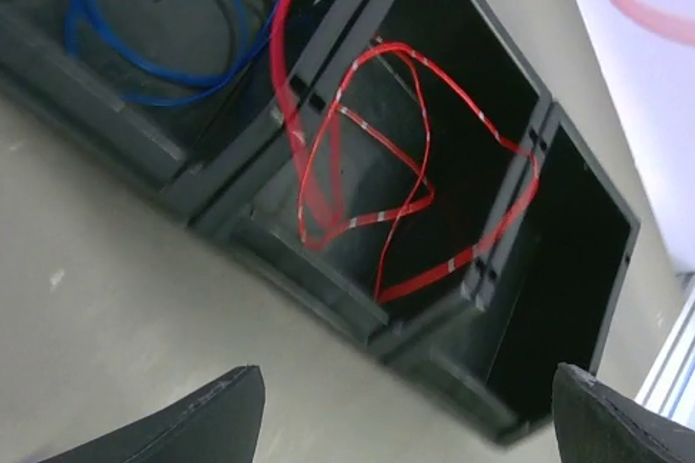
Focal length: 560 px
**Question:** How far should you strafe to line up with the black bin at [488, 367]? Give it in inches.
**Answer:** Right: 2.4 inches

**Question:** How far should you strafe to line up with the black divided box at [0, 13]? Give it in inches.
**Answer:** Left: 5.3 inches

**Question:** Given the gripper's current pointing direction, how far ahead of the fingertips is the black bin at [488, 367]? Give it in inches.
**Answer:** 5.6 inches

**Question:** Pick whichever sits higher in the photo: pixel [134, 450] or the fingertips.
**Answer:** The fingertips

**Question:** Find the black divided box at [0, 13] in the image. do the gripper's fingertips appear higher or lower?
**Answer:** Lower

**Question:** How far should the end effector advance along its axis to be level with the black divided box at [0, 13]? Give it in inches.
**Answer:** 4.4 inches

